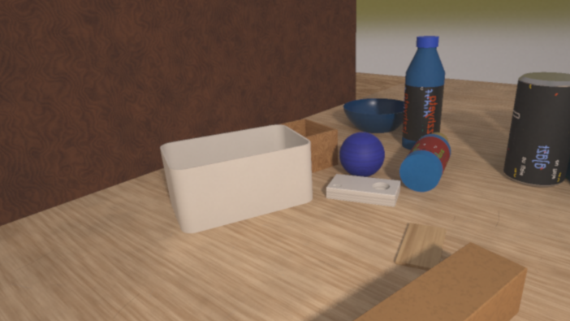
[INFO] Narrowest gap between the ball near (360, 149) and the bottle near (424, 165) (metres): 0.025m
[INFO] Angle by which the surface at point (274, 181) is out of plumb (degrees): 0°
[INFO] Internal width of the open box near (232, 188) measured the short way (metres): 0.086m
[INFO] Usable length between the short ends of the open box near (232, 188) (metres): 0.143m
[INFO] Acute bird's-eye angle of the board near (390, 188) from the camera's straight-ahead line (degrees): 65°
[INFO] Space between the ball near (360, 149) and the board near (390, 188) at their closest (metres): 0.008m
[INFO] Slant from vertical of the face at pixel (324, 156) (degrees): 0°
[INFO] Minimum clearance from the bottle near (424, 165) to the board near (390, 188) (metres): 0.007m
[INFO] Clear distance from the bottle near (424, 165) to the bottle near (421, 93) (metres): 0.022m
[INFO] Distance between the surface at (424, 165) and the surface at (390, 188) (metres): 0.048m
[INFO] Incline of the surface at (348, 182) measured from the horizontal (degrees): 0°
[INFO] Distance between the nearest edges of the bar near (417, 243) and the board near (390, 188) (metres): 0.039m
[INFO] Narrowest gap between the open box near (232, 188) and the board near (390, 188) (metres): 0.016m
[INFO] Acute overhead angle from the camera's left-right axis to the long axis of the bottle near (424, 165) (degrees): 60°
